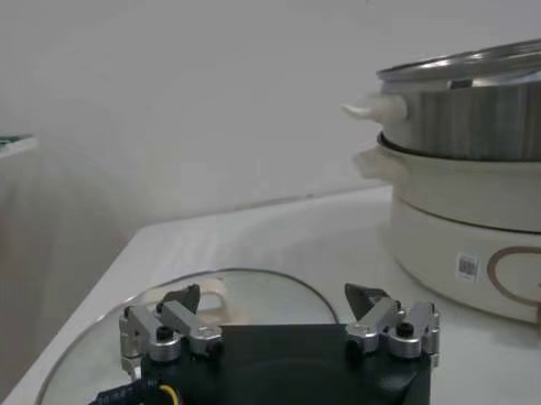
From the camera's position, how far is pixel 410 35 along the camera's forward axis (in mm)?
623

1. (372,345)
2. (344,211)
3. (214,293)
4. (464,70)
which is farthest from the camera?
(344,211)

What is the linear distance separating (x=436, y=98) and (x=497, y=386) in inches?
8.75

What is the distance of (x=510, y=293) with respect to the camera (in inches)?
11.85

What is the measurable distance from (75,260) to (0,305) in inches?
8.84

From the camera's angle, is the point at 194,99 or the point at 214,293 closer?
the point at 214,293

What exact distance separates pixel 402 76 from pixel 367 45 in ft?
1.137

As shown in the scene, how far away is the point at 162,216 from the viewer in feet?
2.374

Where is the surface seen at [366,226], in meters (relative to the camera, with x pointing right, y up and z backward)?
(0.145, -0.036, -0.557)

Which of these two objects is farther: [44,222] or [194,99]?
[44,222]

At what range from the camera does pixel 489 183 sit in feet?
0.933

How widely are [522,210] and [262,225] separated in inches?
15.91

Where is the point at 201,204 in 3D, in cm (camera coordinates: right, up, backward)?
(-13.9, -0.3, -71.8)

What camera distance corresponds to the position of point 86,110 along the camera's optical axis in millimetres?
654

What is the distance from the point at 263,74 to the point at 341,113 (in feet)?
0.513

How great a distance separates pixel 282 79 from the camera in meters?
0.643

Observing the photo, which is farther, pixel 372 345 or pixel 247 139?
pixel 247 139

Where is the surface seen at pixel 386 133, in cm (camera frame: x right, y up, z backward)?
(12.3, 7.4, -39.4)

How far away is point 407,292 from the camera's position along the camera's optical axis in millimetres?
389

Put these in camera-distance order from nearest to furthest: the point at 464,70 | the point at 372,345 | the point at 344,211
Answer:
the point at 372,345 < the point at 464,70 < the point at 344,211

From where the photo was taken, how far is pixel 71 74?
633mm

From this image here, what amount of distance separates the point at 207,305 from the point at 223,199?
382 millimetres

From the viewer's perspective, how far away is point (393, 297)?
384mm
